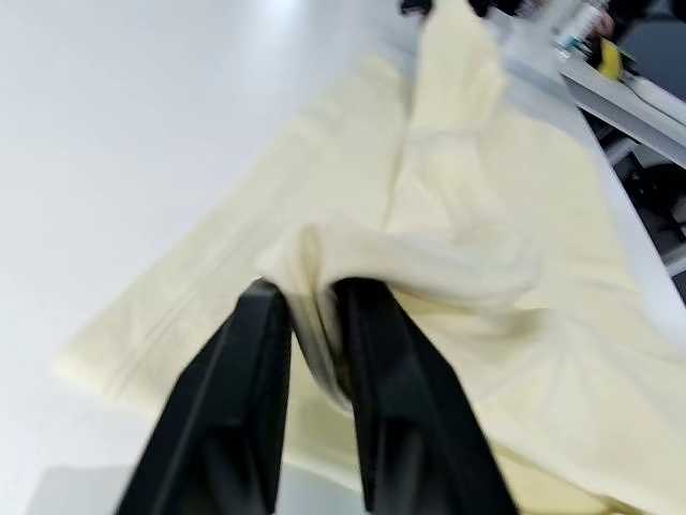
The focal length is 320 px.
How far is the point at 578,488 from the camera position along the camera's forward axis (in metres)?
0.131

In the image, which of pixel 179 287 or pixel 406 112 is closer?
pixel 179 287

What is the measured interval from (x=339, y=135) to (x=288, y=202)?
8.7 cm

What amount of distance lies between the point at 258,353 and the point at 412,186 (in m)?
0.191

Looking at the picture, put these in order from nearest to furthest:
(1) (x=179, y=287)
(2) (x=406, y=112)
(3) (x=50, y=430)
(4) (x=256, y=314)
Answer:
(4) (x=256, y=314) → (3) (x=50, y=430) → (1) (x=179, y=287) → (2) (x=406, y=112)

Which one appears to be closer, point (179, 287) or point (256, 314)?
point (256, 314)

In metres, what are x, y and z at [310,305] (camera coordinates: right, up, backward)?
(-0.007, -0.008, -0.076)

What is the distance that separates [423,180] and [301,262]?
17.8 cm

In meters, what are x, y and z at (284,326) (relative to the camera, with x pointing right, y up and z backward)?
(-0.012, -0.012, -0.070)

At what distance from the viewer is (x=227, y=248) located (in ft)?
0.478

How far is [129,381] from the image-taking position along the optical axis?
0.104 m

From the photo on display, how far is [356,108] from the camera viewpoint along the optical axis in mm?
265

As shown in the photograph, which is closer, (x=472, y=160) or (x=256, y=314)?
(x=256, y=314)

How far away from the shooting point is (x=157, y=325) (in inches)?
4.56

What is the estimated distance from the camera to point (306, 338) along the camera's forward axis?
79 mm

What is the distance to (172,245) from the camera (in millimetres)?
136

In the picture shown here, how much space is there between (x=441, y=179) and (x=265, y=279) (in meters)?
0.197

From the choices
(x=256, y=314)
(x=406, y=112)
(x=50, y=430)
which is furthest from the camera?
(x=406, y=112)

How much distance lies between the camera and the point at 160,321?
117 millimetres

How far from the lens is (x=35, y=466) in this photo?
0.288 ft

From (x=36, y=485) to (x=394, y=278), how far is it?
0.112m

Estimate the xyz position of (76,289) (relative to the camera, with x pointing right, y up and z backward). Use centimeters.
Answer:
(-9.2, -0.6, -11.3)
